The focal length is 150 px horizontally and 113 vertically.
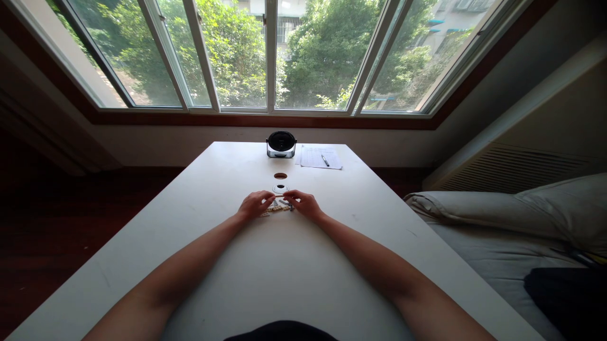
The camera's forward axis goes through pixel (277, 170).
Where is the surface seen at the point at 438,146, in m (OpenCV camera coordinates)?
(1.815, -0.352, 1.663)

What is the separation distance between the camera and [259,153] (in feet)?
2.949

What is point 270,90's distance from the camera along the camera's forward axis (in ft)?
3.740

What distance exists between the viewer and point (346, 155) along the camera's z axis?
2.795 feet

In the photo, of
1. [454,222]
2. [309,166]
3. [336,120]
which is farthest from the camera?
[336,120]

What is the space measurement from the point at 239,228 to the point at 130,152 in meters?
2.119

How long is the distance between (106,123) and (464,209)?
3.016 m

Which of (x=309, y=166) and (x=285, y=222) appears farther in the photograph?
(x=309, y=166)

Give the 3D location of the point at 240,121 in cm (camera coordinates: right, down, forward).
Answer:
(-37.2, -63.8, 148.5)

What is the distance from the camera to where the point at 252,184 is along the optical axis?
0.629m

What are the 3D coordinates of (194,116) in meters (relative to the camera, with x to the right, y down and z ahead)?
(-0.789, -0.667, 1.410)

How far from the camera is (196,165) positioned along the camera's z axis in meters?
0.771

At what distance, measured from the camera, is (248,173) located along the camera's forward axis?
0.710m

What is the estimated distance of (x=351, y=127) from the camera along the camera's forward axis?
158.0 cm

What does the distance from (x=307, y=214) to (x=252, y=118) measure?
131.4 cm

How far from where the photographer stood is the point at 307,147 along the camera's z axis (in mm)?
944

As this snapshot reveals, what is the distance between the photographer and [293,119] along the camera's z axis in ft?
4.649

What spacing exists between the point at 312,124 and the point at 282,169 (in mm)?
1039

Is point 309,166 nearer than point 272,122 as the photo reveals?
Yes

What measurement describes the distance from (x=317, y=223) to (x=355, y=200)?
226mm

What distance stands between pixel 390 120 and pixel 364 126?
8.62 inches

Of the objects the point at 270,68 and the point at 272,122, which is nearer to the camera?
the point at 270,68

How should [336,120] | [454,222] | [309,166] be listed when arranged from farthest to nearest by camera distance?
[336,120]
[454,222]
[309,166]
